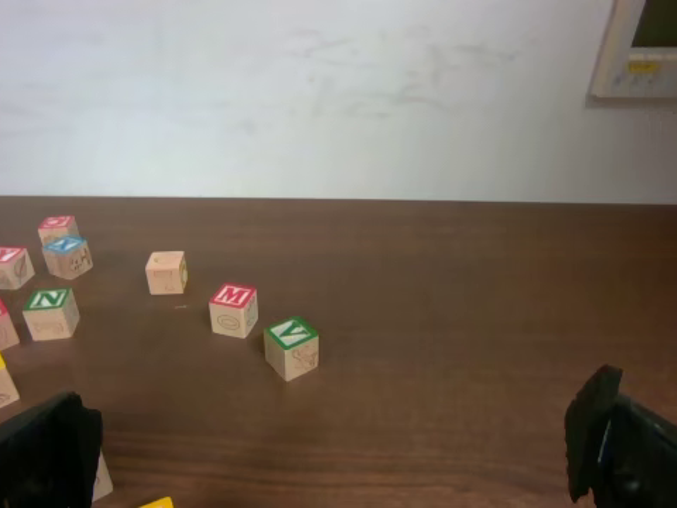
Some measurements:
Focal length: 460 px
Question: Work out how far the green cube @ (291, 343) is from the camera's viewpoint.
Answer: approximately 32.2 cm

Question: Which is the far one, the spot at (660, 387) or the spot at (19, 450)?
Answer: the spot at (660, 387)

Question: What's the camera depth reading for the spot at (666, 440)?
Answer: approximately 7.2 cm

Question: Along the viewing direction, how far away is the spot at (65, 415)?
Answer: approximately 8.0 cm

